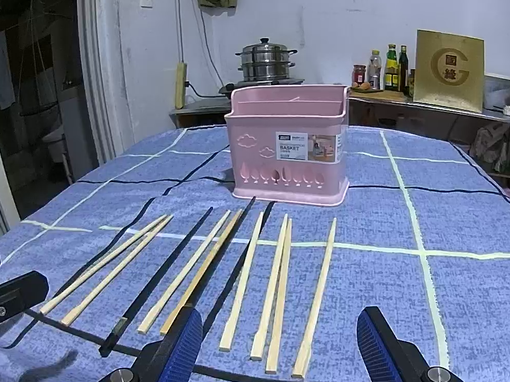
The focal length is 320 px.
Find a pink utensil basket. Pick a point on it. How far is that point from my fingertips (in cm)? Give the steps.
Where the fingertips would meet: at (279, 321), depth ≈ 12.9 cm
Pink utensil basket: at (286, 133), depth ≈ 35.7 cm
Forward = object depth - fingertip depth = 35.7 - 12.9 = 22.8 cm
Right of the fingertips ≈ 0.9 cm
Down from the fingertips ≈ -15.3 cm
Total distance = sqrt(forward^2 + right^2 + down^2) = sqrt(22.8^2 + 0.9^2 + (-15.3)^2) = 27.5 cm
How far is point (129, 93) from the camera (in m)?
1.167
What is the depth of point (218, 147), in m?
0.647
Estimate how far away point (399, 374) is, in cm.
7.5
